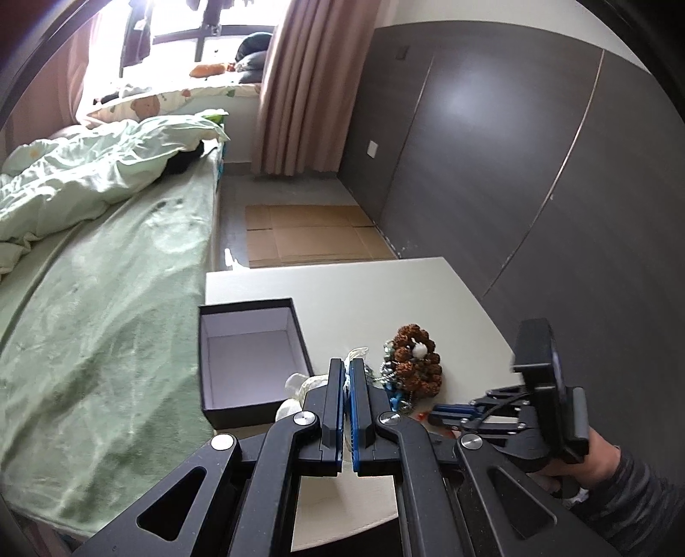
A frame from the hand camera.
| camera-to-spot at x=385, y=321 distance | 36.7 cm. |
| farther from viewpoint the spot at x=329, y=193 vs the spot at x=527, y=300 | The spot at x=329, y=193. |
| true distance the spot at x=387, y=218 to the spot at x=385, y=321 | 103.1 cm. |
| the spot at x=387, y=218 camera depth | 128.7 cm. |
